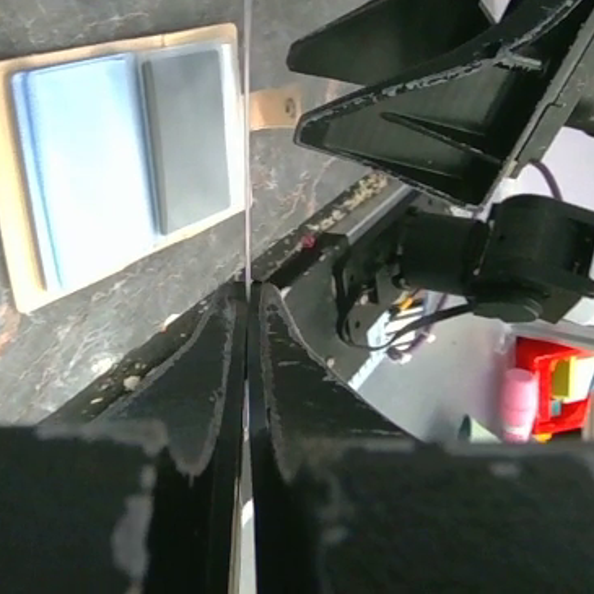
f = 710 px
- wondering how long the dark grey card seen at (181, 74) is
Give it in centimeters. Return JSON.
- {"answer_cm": 8.6}
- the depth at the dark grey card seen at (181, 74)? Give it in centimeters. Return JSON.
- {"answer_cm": 34.3}
